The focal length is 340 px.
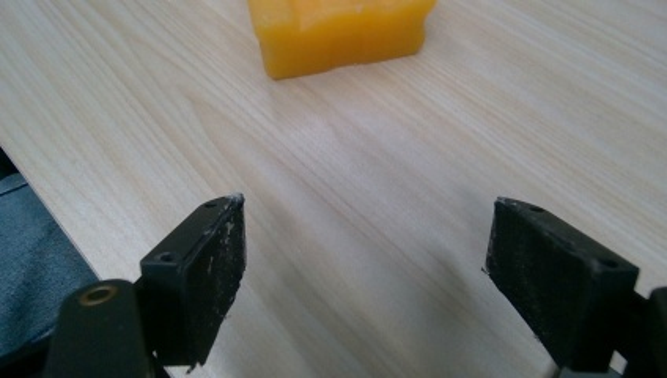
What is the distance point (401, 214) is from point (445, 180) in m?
0.023

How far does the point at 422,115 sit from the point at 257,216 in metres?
0.079

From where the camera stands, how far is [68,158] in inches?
5.39

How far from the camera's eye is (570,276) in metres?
0.068

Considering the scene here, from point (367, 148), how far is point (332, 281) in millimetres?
53

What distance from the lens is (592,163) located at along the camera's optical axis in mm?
136

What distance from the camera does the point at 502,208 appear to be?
0.090 m

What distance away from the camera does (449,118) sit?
142 millimetres

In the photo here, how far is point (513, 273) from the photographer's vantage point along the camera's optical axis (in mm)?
86

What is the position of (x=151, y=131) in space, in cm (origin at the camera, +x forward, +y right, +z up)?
(14.1, -7.5, 2.4)

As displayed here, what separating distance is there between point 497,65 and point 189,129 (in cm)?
13.7

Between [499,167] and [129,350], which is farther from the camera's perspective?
[499,167]

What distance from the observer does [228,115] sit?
5.61 inches

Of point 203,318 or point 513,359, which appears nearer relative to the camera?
point 203,318

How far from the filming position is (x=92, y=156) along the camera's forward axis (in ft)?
0.449

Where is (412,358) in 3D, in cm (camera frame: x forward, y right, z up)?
(11.0, 2.6, -5.5)
